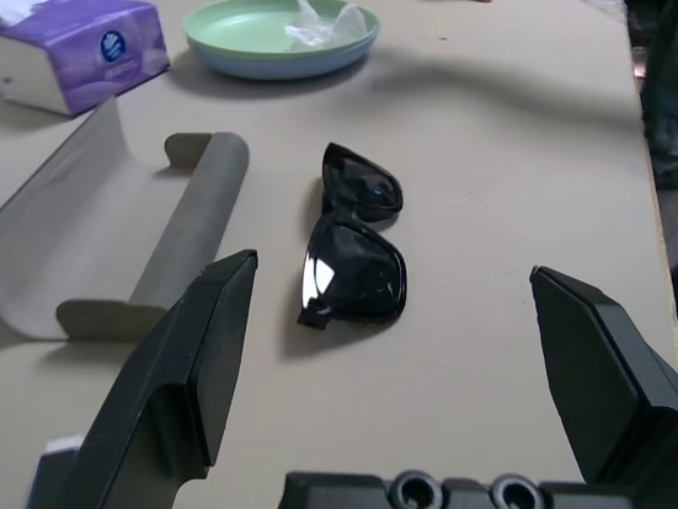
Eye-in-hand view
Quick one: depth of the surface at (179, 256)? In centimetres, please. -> approx. 23.9 cm
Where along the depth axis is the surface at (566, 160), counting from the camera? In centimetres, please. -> approx. 34.1 cm
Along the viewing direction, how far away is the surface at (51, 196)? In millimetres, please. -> approx. 252 mm
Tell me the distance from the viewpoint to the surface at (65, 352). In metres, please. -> approx. 0.230 m
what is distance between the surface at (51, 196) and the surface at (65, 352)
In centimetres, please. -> approx. 8.2 cm
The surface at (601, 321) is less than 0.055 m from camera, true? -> no
